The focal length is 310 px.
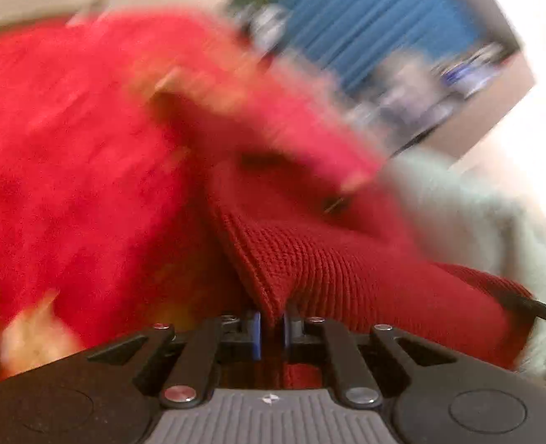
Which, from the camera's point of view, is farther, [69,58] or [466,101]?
[466,101]

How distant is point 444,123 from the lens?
7.495 ft

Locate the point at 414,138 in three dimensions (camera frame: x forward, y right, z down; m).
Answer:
(2.381, 1.205, -0.719)

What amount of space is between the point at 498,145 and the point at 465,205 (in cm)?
204.2

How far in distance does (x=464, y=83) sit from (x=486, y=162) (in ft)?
2.440

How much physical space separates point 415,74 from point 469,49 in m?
0.954

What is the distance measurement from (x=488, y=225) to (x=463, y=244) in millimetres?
114

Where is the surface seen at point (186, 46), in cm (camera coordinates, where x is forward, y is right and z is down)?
(77.9, -25.2, -51.5)

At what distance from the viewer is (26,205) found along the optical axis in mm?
186

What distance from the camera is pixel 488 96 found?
2009 mm

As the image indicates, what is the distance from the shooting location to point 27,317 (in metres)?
0.145

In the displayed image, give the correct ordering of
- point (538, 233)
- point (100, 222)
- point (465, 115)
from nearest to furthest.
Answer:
point (100, 222) → point (538, 233) → point (465, 115)

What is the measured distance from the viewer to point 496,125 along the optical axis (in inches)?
84.72

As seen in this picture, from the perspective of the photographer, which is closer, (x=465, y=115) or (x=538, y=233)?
(x=538, y=233)

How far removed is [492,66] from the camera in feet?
7.074

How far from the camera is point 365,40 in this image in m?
2.379

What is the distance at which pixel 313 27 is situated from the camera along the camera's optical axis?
7.640 ft

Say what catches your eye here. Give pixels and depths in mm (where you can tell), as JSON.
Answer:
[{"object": "red flowered bedspread", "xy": [52, 183], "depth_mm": 218}, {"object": "dark red knitted sweater", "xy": [334, 266]}]
